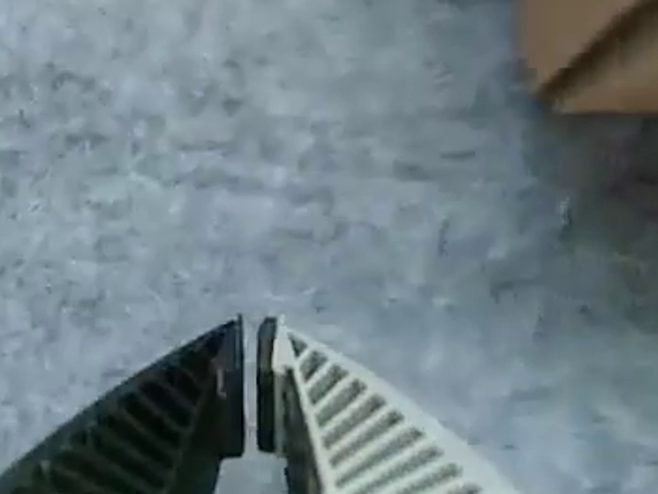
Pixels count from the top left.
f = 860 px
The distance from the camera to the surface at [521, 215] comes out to 0.13 metres.
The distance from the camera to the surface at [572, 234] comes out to 0.13 metres.
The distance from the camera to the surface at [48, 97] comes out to 0.13 metres.
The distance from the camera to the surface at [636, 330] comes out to 0.14 metres.
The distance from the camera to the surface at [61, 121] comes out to 0.13 metres.
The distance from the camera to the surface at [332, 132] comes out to 0.13 metres.
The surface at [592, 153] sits 0.13 metres from the camera.
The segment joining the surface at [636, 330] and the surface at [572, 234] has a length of 0.02 metres.
